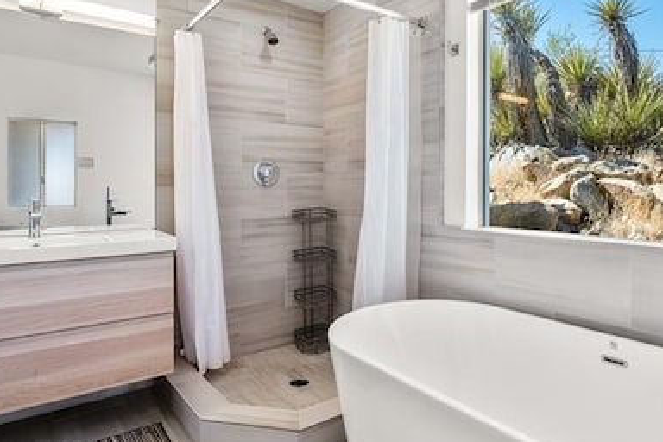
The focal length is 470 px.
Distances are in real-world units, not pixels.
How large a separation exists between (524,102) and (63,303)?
7.89ft

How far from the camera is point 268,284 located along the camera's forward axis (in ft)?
11.1

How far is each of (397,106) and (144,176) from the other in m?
1.57

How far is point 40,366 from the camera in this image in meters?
2.31

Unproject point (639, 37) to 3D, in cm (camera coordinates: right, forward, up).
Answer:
(137, 184, 82)

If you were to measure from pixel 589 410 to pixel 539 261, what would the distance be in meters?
0.65

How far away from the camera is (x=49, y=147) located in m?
2.78

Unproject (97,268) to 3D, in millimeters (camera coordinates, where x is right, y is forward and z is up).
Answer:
(-1056, 2413, -206)

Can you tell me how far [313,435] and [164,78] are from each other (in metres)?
2.18

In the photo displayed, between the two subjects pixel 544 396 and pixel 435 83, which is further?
pixel 435 83

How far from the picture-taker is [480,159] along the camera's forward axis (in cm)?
247

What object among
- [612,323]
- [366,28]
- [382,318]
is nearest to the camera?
[612,323]

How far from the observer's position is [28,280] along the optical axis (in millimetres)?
2273

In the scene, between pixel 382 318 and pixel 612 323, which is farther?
pixel 382 318

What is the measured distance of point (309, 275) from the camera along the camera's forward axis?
3548 mm

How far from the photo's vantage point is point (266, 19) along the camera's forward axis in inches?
128

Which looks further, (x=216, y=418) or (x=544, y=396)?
(x=216, y=418)

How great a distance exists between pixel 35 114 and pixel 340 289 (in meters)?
2.08

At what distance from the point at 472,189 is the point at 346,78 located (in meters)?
1.35

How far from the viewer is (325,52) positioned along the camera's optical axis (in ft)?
11.4

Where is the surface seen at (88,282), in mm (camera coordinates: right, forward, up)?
(-1079, 2390, -266)

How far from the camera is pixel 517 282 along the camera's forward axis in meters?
2.19

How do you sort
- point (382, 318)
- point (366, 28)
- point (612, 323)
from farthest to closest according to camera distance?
1. point (366, 28)
2. point (382, 318)
3. point (612, 323)
